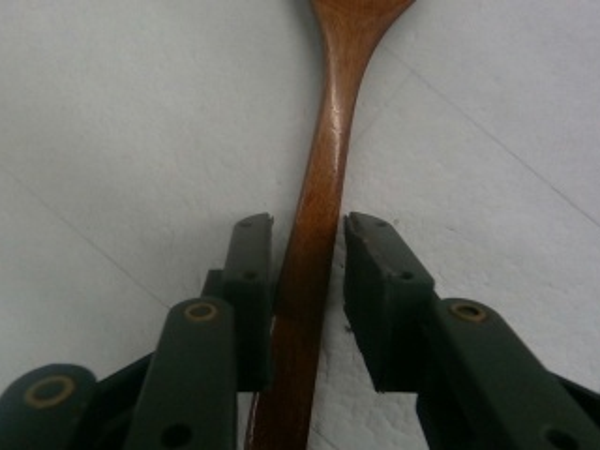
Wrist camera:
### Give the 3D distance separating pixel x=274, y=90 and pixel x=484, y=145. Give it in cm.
approx 6.0 centimetres

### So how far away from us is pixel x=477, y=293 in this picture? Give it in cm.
Pixel x=477, y=293 sits about 11.6 centimetres away.

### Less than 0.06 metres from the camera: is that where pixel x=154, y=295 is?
no

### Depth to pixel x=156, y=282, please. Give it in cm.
10.9 centimetres from the camera.

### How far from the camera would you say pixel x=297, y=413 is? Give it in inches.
It's about 3.6 inches away.

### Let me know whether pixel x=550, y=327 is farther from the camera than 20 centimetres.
no

